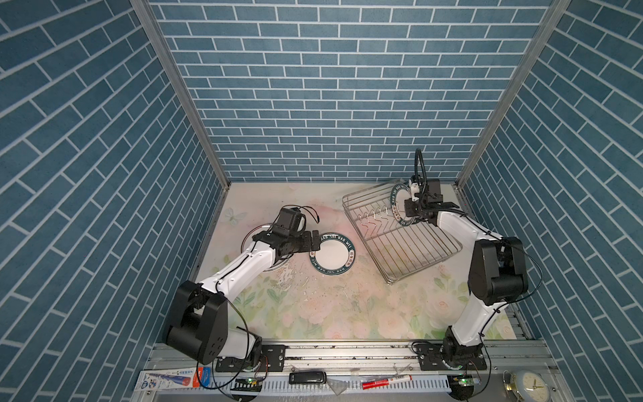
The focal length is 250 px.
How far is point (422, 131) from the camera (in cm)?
105.2
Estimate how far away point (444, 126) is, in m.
1.03
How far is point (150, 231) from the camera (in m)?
0.76
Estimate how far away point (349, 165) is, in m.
1.19
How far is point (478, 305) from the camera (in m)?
0.55
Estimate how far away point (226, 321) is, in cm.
45.2
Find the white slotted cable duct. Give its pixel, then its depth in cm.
(432, 383), 71.9 cm
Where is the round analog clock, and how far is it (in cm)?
(531, 383), 68.0 cm
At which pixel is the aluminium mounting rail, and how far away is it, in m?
(505, 357), 0.768 m
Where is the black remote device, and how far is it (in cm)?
(304, 376), 73.8 cm
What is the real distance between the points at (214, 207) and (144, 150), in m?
0.48
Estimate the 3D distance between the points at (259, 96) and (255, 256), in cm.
65.0
